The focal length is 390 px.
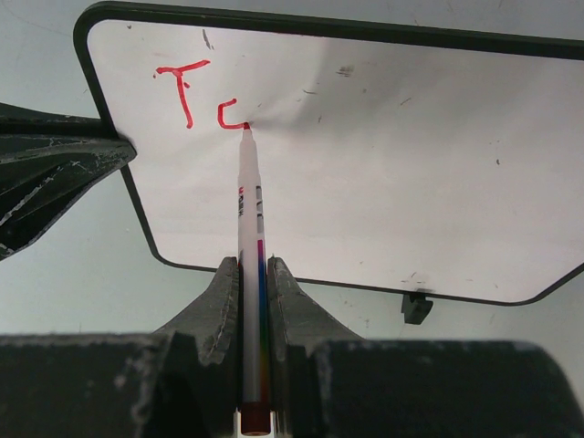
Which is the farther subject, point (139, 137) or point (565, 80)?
point (139, 137)

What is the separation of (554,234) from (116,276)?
12.85 inches

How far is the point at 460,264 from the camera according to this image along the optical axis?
284 mm

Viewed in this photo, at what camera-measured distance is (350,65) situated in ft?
0.53

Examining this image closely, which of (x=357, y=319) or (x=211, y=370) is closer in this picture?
(x=211, y=370)

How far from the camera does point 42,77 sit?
0.32 meters

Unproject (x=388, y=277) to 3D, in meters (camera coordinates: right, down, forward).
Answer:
(0.073, 0.045, 0.309)

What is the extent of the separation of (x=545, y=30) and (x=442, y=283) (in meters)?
0.22

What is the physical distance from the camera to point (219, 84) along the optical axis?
17.1 cm

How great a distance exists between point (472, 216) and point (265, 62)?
6.05 inches

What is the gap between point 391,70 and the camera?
6.40 inches

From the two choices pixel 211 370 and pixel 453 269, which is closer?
pixel 211 370

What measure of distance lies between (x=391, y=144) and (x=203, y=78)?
0.10 meters

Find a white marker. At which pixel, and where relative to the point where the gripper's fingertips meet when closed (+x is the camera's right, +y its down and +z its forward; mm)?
(248, 200), offset (-4, -25, 6)

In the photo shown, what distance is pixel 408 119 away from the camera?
18.3 cm

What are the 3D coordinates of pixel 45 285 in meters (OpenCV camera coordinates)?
(-0.222, 0.060, 0.332)

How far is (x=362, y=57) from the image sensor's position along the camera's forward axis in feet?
0.52

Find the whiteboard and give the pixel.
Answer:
(415,164)

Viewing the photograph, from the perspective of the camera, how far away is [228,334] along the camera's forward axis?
81 millimetres
